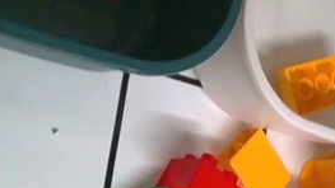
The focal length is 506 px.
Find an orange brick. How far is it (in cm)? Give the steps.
Position in the image: (319, 84)
Edge pixels: (310, 61), (325, 109)
Apparent size = sqrt((325 - 310)**2 + (109 - 61)**2) = 50 px
Real size ~ 3.3 cm
Depth = focal length * real size / apparent size = 506 * 3.3 / 50 = 33.4 cm
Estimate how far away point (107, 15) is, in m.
0.263
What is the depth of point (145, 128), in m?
0.271
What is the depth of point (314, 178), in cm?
32.2
